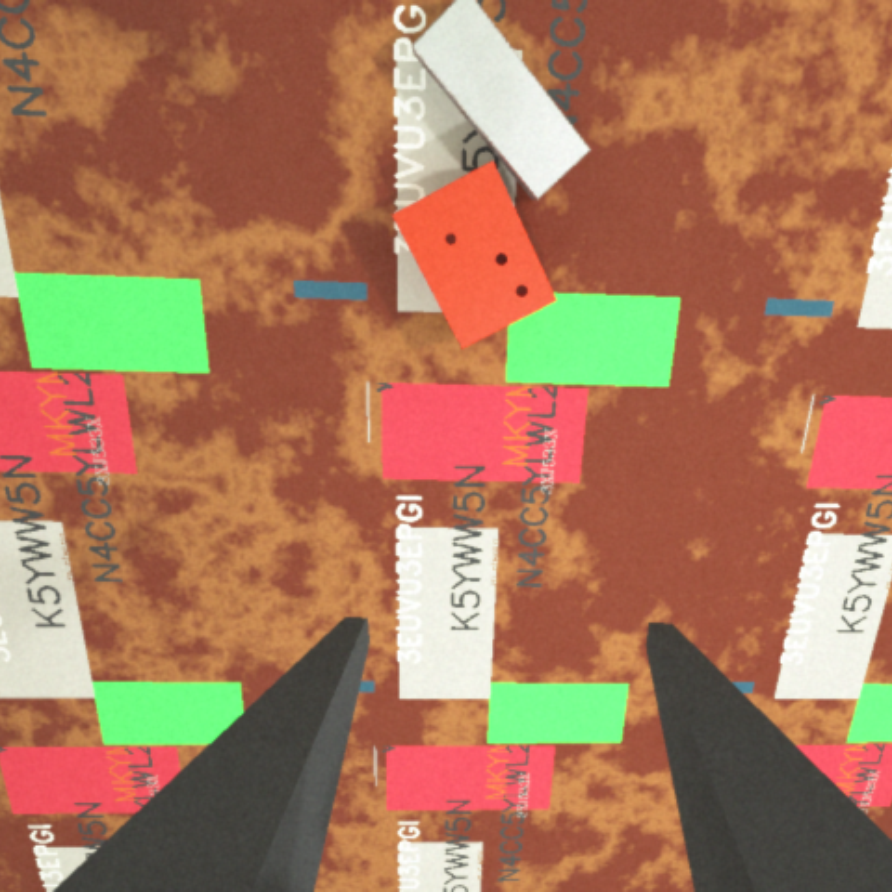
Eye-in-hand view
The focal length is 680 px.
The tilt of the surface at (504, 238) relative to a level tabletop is 0°.
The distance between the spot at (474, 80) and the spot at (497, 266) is 8 centimetres.
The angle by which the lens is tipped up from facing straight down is 20°.
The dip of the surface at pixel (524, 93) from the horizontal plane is 0°.
